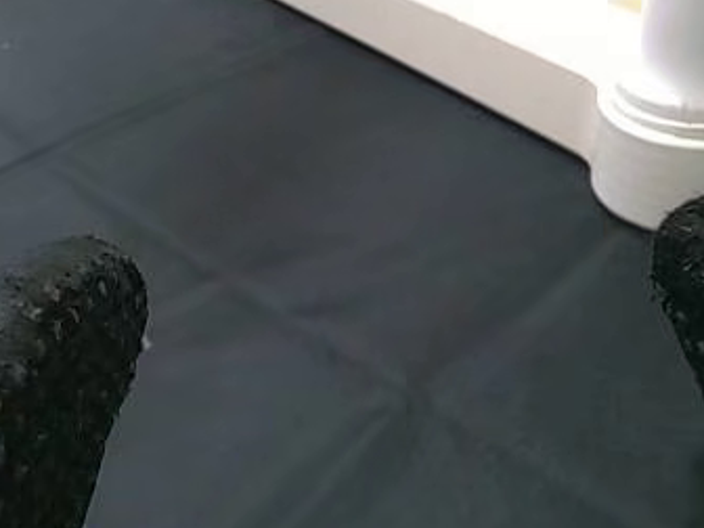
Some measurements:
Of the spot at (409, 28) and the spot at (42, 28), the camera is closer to the spot at (409, 28).
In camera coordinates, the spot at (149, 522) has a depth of 19.7 centimetres.
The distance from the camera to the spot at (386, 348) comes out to 23.8 centimetres.
